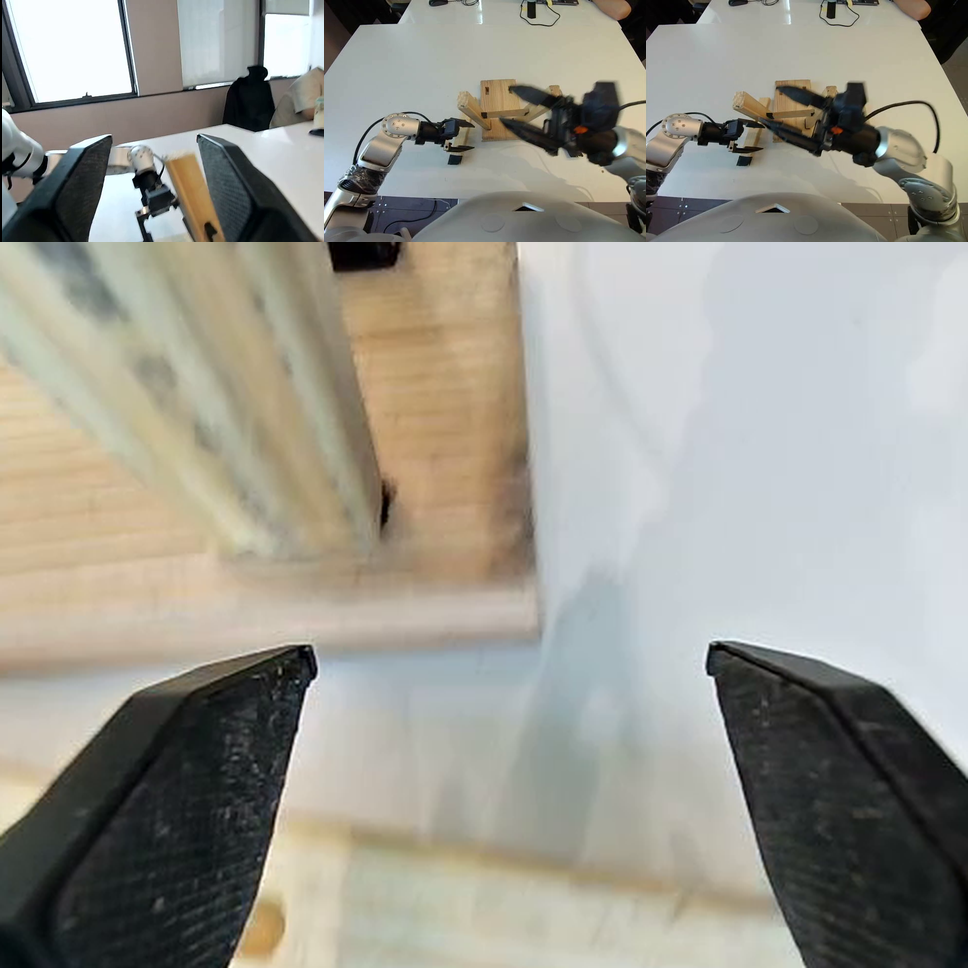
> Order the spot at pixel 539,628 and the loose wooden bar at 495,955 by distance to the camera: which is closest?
the loose wooden bar at 495,955
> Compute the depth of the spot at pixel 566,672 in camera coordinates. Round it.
14 centimeters
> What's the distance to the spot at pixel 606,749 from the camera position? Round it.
13 centimeters
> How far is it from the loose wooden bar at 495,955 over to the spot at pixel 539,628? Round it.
7 centimeters
